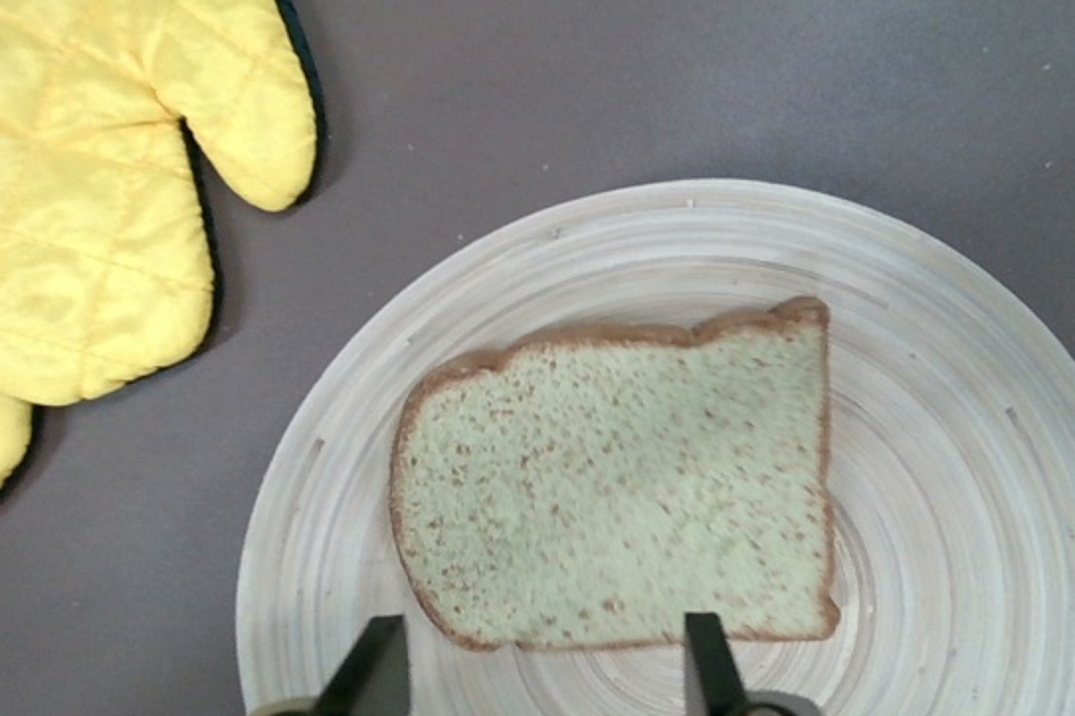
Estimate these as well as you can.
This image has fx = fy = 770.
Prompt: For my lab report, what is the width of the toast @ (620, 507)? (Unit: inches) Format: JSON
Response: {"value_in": 5.8}

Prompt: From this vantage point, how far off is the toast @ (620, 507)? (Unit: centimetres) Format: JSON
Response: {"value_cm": 25.7}

